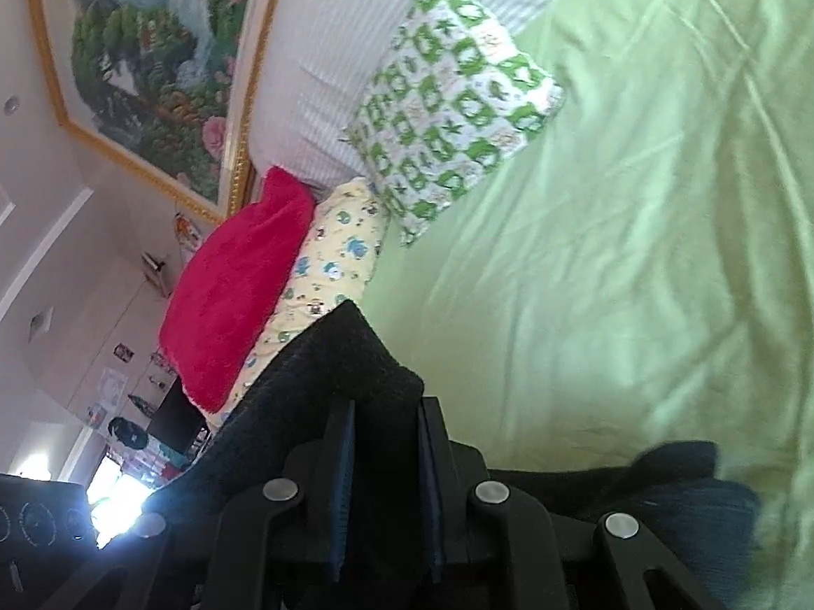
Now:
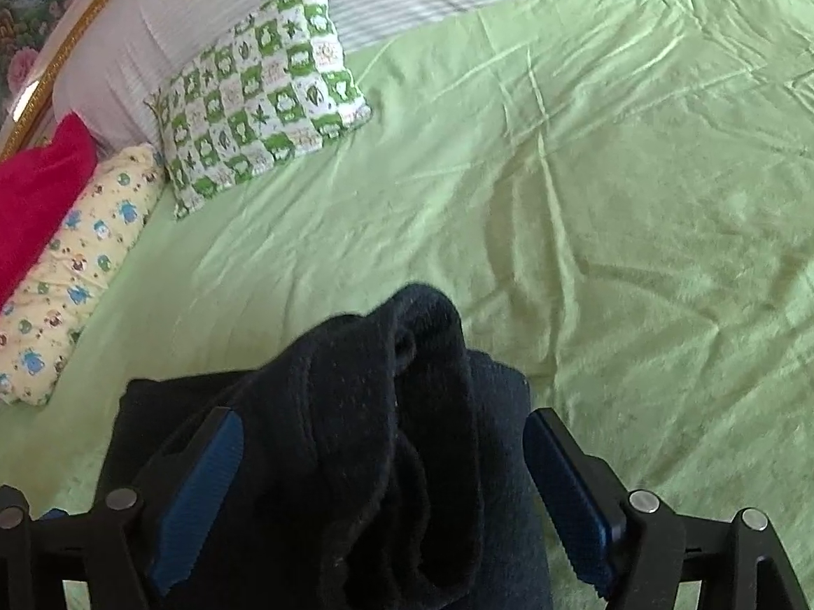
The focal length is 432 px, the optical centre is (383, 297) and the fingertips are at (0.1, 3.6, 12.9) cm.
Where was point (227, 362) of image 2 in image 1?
[454, 417]
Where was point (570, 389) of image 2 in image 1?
[808, 499]
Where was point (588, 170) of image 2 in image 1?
out of view
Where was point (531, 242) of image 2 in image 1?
[770, 241]
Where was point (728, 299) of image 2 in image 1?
out of view
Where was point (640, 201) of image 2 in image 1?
out of view
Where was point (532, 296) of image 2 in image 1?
[777, 332]
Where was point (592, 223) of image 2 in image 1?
out of view
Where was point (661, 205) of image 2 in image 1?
out of view
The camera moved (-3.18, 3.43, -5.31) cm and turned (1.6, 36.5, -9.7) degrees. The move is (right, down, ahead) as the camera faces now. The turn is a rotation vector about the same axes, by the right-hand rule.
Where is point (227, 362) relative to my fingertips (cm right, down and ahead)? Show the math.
In image 1: (454, 417)
Lens distortion: too large to triangulate
Estimated depth ≈ 32.3 cm
Right of the camera ≈ -12.3 cm
Down from the camera ≈ 5.2 cm
From the fingertips = (right, down, depth) − fingertips = (-12.3, 5.2, 32.3) − (0.1, 3.6, 12.9) = (-12.4, 1.6, 19.4) cm
Between the fingers? no
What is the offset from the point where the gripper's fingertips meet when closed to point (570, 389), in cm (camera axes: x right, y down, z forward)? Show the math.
In image 1: (808, 499)
Lens distortion: too large to triangulate
Estimated depth ≈ 16.9 cm
Right of the camera ≈ 8.0 cm
Down from the camera ≈ 3.9 cm
From the fingertips = (right, down, depth) − fingertips = (8.0, 3.9, 16.9) − (0.1, 3.6, 12.9) = (7.9, 0.3, 4.0) cm
Between the fingers? no
